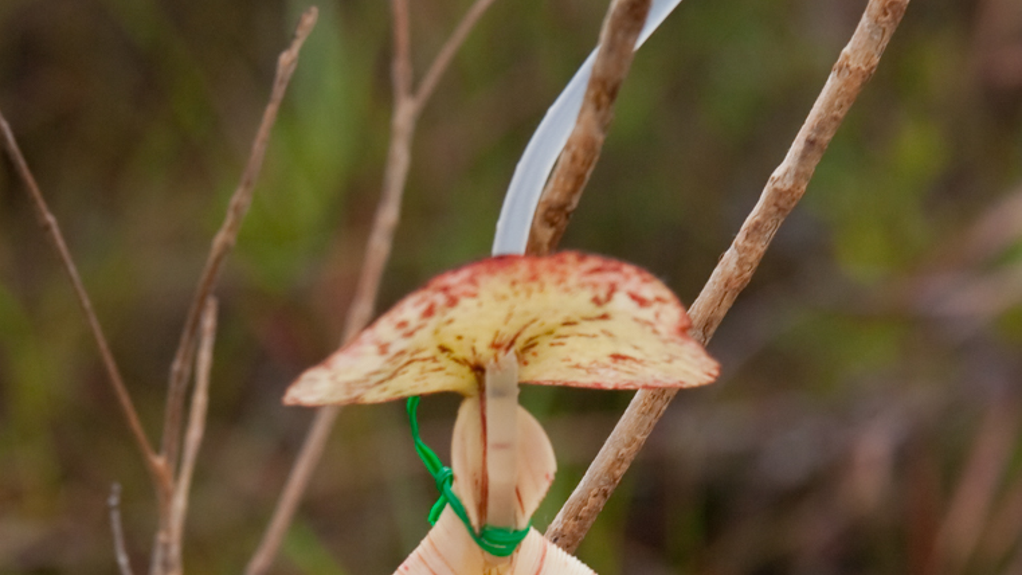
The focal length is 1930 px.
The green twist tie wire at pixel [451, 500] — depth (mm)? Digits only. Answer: 276
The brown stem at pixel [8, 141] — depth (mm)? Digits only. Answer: 307
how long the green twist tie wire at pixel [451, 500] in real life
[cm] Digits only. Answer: 2.7
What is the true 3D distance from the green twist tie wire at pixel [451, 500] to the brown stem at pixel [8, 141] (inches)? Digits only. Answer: 3.8
